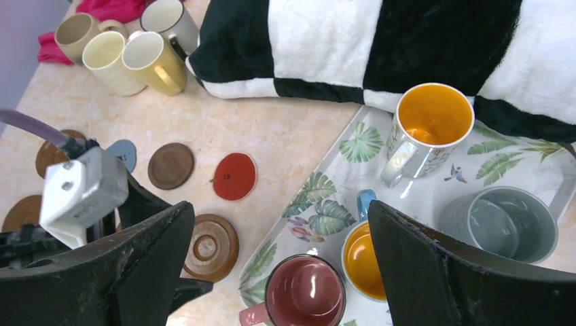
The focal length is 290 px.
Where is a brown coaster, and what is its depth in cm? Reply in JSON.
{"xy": [170, 166], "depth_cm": 53.1}
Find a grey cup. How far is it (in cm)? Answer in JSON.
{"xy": [498, 219], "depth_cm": 39.5}
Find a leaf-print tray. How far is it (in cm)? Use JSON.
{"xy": [496, 159], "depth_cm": 43.1}
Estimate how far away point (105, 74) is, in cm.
54.3
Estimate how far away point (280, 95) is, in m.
0.499
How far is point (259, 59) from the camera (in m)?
0.451
